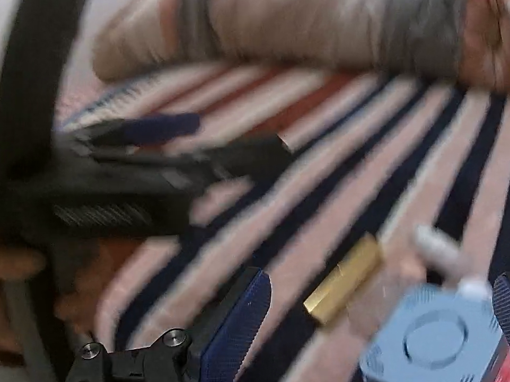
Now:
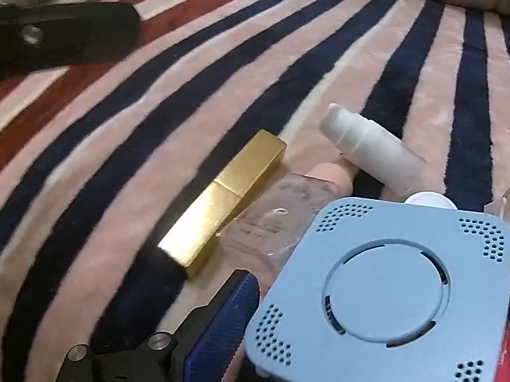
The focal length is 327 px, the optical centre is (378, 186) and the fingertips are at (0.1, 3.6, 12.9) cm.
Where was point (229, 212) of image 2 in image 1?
[351, 291]
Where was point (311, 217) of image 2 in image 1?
[400, 297]
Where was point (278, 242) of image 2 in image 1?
[381, 310]
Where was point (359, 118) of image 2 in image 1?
[432, 232]
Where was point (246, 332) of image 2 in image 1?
[360, 358]
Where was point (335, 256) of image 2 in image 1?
[411, 320]
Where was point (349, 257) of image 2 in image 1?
[419, 322]
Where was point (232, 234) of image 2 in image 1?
[353, 304]
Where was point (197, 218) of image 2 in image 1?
[329, 292]
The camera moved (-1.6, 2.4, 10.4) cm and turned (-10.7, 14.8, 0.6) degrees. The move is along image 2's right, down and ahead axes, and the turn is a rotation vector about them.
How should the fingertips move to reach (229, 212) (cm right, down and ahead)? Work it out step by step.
Same point in image 1: (351, 291)
Lens distortion: too large to triangulate
Depth by eye ≈ 14.2 cm
Right of the camera ≈ -7.0 cm
Down from the camera ≈ 1.2 cm
From the fingertips = (right, down, depth) - fingertips = (-7.0, 1.2, 14.2) - (0.1, 3.6, 12.9) = (-7.1, -2.4, 1.3) cm
Is that point where the fingertips would close? no
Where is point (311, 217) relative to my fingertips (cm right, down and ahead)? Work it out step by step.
Same point in image 1: (400, 297)
Lens distortion: too large to triangulate
Depth by eye ≈ 14.0 cm
Right of the camera = (x - centre x) · depth / focal length = (311 - 378) · 14.0 / 327 = -2.9 cm
Down from the camera = (y - centre y) · depth / focal length = (217 - 186) · 14.0 / 327 = 1.3 cm
From the fingertips = (right, down, depth) - fingertips = (-2.9, 1.3, 14.0) - (0.1, 3.6, 12.9) = (-3.0, -2.3, 1.1) cm
Is that point where the fingertips would close? no
